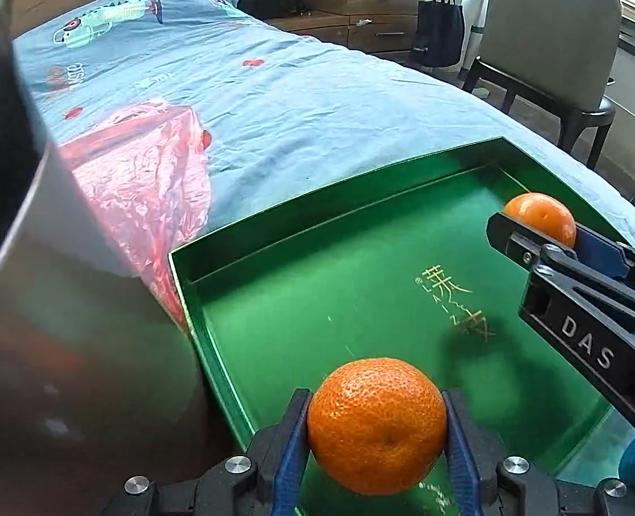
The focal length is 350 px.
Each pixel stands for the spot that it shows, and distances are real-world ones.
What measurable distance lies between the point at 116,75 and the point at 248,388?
831mm

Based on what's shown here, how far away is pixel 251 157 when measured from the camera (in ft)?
1.025

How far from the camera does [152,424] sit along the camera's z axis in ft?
0.329

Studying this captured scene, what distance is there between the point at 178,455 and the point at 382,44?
1.794 metres

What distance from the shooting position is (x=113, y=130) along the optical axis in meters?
0.394

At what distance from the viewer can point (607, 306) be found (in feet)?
0.255

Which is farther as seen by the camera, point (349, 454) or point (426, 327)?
point (426, 327)

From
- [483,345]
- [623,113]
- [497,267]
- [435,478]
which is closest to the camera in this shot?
[435,478]

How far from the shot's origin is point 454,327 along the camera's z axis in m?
0.196

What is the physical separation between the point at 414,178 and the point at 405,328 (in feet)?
0.434

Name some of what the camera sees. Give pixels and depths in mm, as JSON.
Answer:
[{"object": "shallow green metal tray", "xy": [282, 243], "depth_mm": 245}]

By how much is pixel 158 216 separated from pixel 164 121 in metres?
0.226

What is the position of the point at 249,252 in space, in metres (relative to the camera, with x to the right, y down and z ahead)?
(-0.047, -0.005, 0.239)

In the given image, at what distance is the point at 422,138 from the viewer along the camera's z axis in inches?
13.21

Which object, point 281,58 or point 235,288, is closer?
point 235,288

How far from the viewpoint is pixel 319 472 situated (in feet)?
0.487

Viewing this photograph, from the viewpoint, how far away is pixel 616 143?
3.513 feet

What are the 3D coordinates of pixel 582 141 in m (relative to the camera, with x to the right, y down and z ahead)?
(1.215, -0.619, 1.253)
